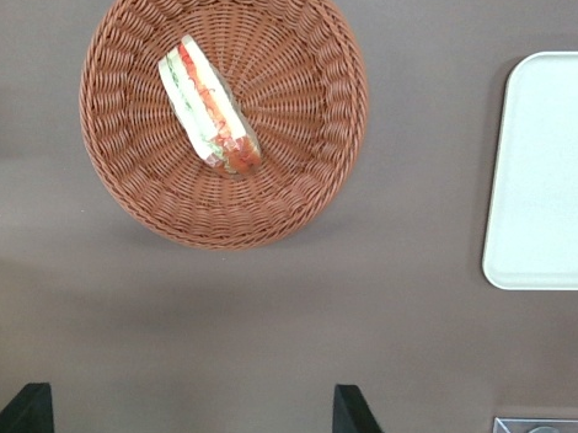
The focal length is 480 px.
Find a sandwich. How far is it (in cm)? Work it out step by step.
Pixel: (208, 107)
Edge pixels: (181, 123), (230, 94)
Span in pixels = √((230 − 181)² + (123 − 94)²) = 57 px
Real span ≈ 5.2 cm
Depth = focal length × real span ÷ span in pixels = 480 × 5.2 ÷ 57 = 43.8 cm
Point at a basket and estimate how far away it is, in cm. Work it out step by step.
Pixel: (315, 172)
Edge pixels: (79, 100), (368, 100)
Span in pixels = 368 − 79 = 289 px
Real span ≈ 29.2 cm
Depth = focal length × real span ÷ span in pixels = 480 × 29.2 ÷ 289 = 48.5 cm
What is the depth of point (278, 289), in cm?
58.7
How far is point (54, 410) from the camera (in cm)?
64.7
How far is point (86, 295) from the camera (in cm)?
60.2
